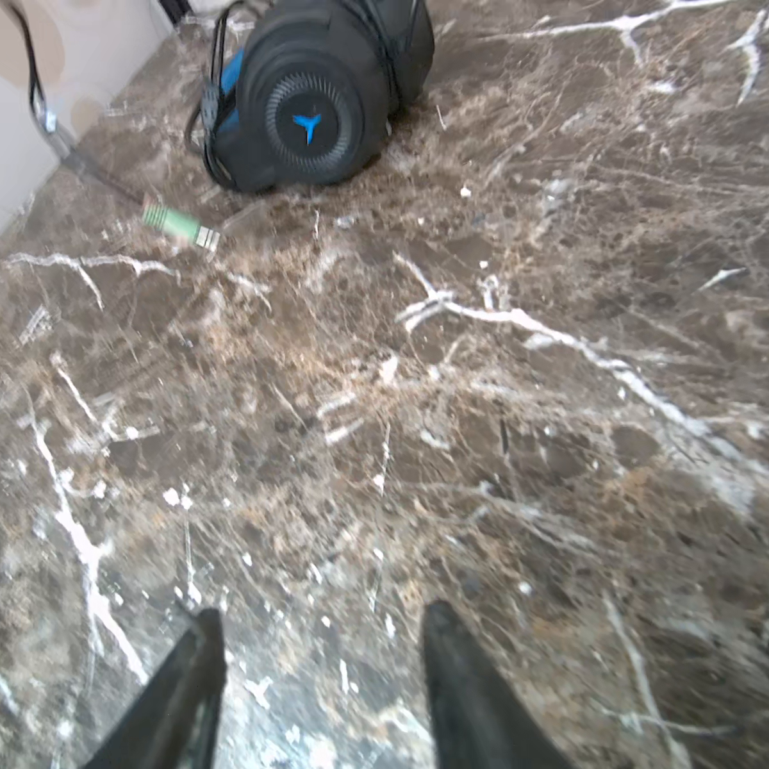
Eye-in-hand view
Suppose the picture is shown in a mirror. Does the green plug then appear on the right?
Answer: Yes.
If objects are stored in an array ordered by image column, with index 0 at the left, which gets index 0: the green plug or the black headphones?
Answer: The green plug.
